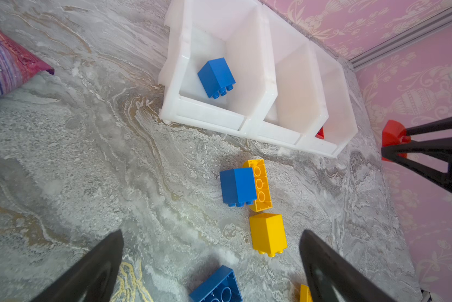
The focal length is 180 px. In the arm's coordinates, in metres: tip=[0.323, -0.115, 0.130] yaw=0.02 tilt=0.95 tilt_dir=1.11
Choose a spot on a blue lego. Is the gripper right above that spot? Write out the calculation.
Blue lego: pixel (216, 76)
Spot straight below the gripper: (149, 223)
Gap right in the picture ≈ 0.059 m
Gap up in the picture ≈ 0.166 m
Picture right, in the arm's axes = (cos(yaw), sin(yaw)) = (cos(0.02), sin(0.02)) = (1.000, 0.020)
Picture up, in the arm's axes = (-sin(yaw), cos(yaw)) = (-0.020, 1.000)
Move = gap right × picture right + gap up × picture up = 0.059 × (1.000, 0.020) + 0.166 × (-0.020, 1.000) = (0.056, 0.167) m
New position = tip + move = (0.323, -0.115) + (0.056, 0.167) = (0.379, 0.052) m
Length of the move = √(0.056² + 0.167²) = 0.176 m
Lined up (within 0.02 m)? 0.176 ≥ 0.02, so no
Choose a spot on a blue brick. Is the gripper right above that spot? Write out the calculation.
Blue brick: pixel (237, 181)
Spot straight below the gripper: (149, 223)
Gap right in the picture ≈ 0.093 m
Gap up in the picture ≈ 0.041 m
Picture right, in the arm's axes = (cos(yaw), sin(yaw)) = (cos(0.02), sin(0.02)) = (1.000, 0.020)
Picture up, in the arm's axes = (-sin(yaw), cos(yaw)) = (-0.020, 1.000)
Move = gap right × picture right + gap up × picture up = 0.093 × (1.000, 0.020) + 0.041 × (-0.020, 1.000) = (0.092, 0.043) m
New position = tip + move = (0.323, -0.115) + (0.092, 0.043) = (0.415, -0.072) m
Length of the move = √(0.092² + 0.043²) = 0.102 m
Lined up (within 0.02 m)? 0.102 ≥ 0.02, so no
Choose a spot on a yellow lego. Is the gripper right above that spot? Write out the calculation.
Yellow lego: pixel (266, 224)
Spot straight below the gripper: (149, 223)
Gap right in the picture ≈ 0.138 m
Gap up in the picture ≈ -0.006 m
Picture right, in the arm's axes = (cos(yaw), sin(yaw)) = (cos(0.02), sin(0.02)) = (1.000, 0.020)
Picture up, in the arm's axes = (-sin(yaw), cos(yaw)) = (-0.020, 1.000)
Move = gap right × picture right + gap up × picture up = 0.138 × (1.000, 0.020) + (-0.006) × (-0.020, 1.000) = (0.138, -0.003) m
New position = tip + move = (0.323, -0.115) + (0.138, -0.003) = (0.461, -0.118) m
Length of the move = √(0.138² + (-0.003)²) = 0.138 m
Lined up (within 0.02 m)? 0.138 ≥ 0.02, so no
